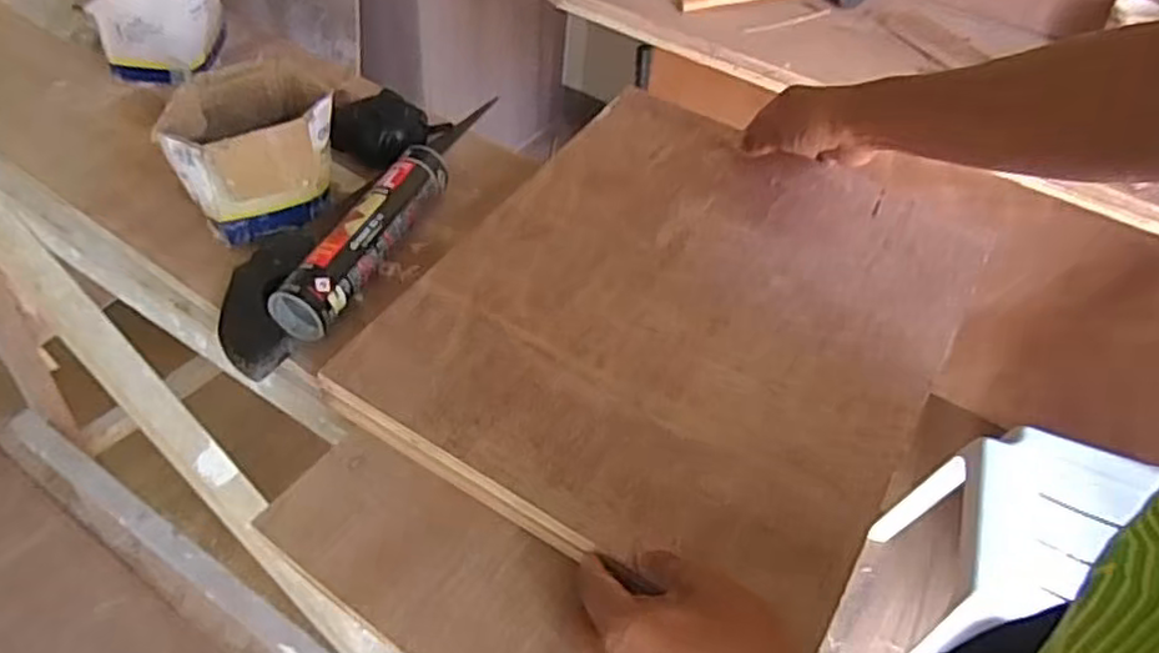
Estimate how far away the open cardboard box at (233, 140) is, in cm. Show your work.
Edges: (244, 63), (244, 246)
Real size ≈ 16.0 cm
Size in pixels = 246 − 63 = 183 px
Focal length ≈ 800 px
Distance = focal length × real size / size in pixels = 800 × 16.0 / 183 = 69.9 cm
